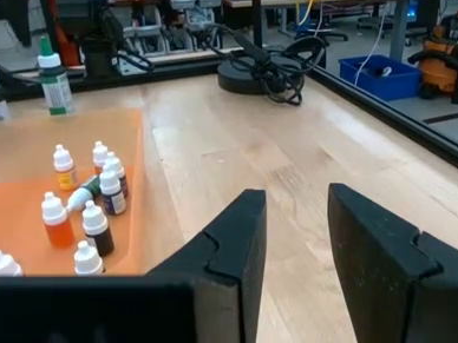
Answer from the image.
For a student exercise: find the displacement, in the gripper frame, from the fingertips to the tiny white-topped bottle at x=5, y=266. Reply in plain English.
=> 17.5 centimetres left, 11.0 centimetres down and 10.1 centimetres forward to reach the tiny white-topped bottle at x=5, y=266.
